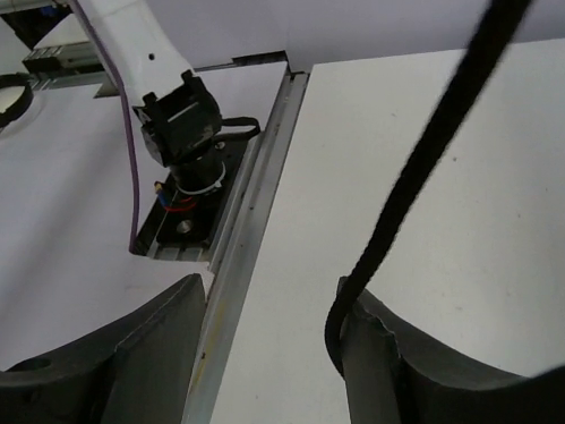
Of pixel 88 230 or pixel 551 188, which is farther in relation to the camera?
pixel 88 230

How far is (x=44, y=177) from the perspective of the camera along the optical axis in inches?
27.40

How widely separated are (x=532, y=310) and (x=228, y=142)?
16.94 inches

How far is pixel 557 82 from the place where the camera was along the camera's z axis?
0.570 m

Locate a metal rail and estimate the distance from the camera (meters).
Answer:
[244,254], 0.496 meters

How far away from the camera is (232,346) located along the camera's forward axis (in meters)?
0.410

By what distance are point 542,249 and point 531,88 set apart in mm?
266

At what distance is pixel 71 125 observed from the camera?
0.795 meters

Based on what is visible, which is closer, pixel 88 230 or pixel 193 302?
pixel 193 302

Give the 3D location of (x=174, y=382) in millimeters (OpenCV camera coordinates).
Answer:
(-26, 42, 107)

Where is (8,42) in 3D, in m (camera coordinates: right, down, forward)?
(-0.898, -0.553, 1.482)

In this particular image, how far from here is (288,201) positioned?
0.531 meters

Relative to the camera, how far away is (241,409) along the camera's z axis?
14.37 inches

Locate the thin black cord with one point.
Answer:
(435, 152)

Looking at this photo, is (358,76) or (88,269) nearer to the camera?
(88,269)

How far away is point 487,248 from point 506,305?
0.064 m

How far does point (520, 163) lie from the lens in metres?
0.488

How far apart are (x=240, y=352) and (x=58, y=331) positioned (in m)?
0.214

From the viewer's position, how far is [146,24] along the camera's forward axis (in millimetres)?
439
